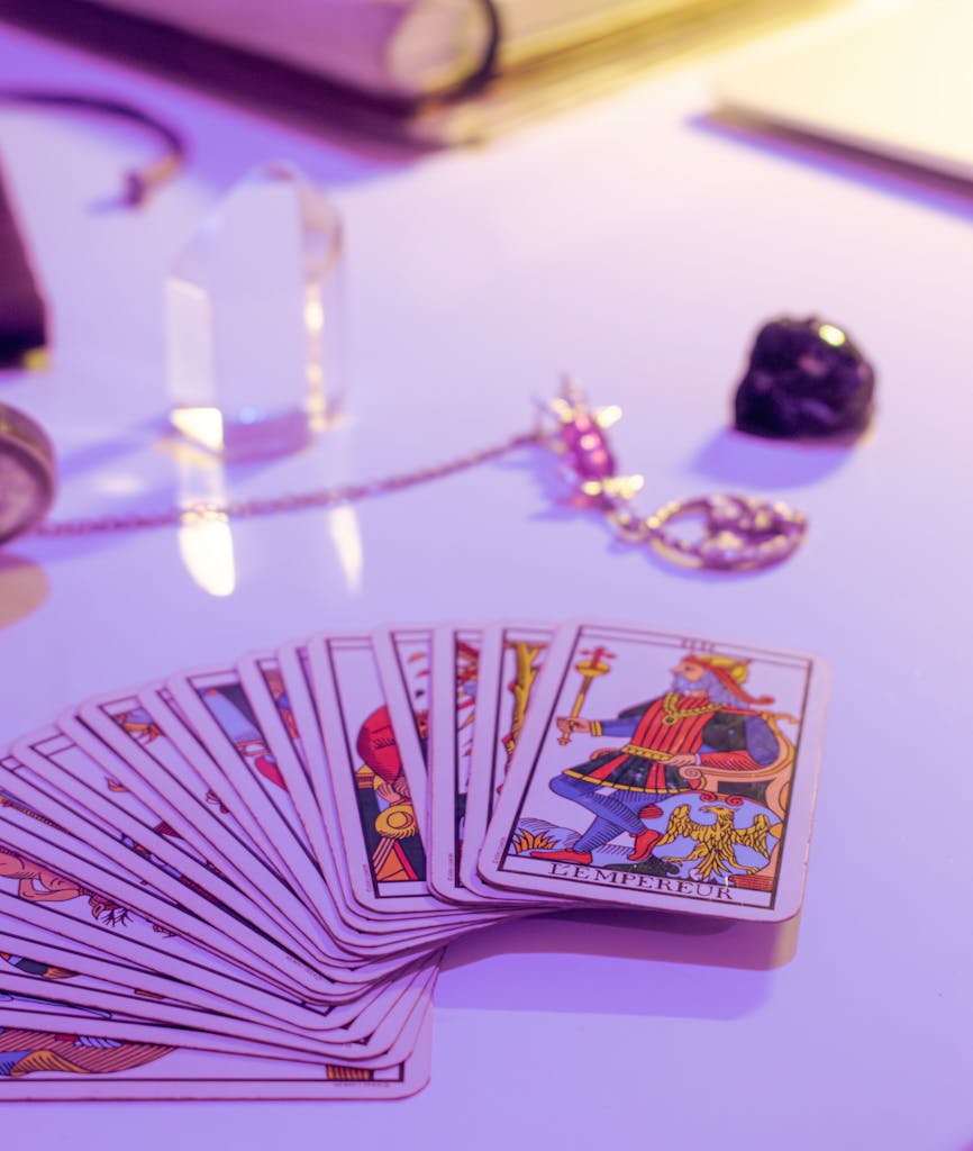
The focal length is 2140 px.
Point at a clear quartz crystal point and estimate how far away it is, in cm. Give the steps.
Pixel: (257, 318)
Endpoints: (239, 453), (279, 163)
Apparent size = sqrt((279 - 239)^2 + (453 - 163)^2) = 293 px
Real size: about 8.1 cm
Distance = focal length * real size / apparent size = 2140 * 8.1 / 293 = 59.2 cm
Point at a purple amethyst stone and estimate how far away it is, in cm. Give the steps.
Pixel: (805, 382)
Endpoints: (736, 390), (874, 374)
Apparent size = sqrt((874 - 736)^2 + (390 - 374)^2) = 139 px
Real size: about 3.8 cm
Distance = focal length * real size / apparent size = 2140 * 3.8 / 139 = 58.5 cm
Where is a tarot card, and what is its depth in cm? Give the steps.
Pixel: (663, 776)
Endpoints: (497, 807), (818, 745)
Apparent size = sqrt((818 - 497)^2 + (807 - 745)^2) = 327 px
Real size: about 7.0 cm
Distance = focal length * real size / apparent size = 2140 * 7.0 / 327 = 45.8 cm
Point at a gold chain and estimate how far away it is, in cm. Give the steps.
Pixel: (285, 500)
Endpoints: (37, 532), (540, 442)
Apparent size = sqrt((540 - 37)^2 + (532 - 442)^2) = 511 px
Real size: about 13.6 cm
Distance = focal length * real size / apparent size = 2140 * 13.6 / 511 = 57.0 cm
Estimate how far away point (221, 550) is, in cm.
55.5
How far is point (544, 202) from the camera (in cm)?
74.5
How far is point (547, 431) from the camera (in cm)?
60.0
